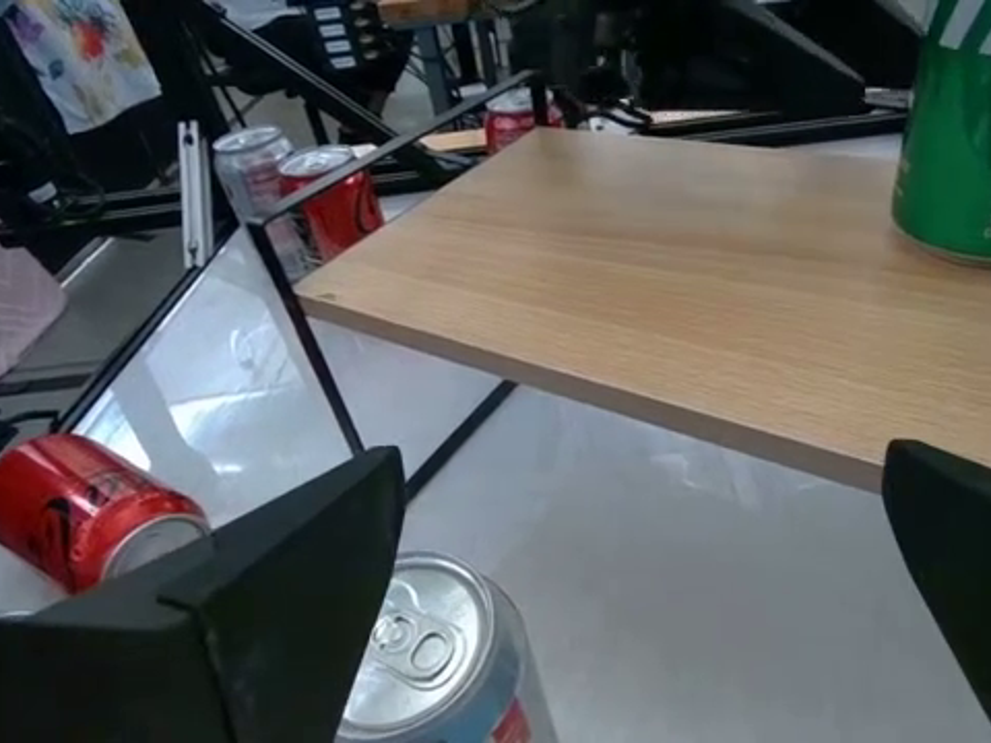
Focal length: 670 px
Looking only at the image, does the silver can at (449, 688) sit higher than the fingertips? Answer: no
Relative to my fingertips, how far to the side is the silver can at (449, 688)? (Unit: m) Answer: left 0.044
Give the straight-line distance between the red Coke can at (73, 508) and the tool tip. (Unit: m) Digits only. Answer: 0.325
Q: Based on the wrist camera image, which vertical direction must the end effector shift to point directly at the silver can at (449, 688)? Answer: down
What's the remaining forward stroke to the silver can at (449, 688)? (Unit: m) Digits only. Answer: 0.032
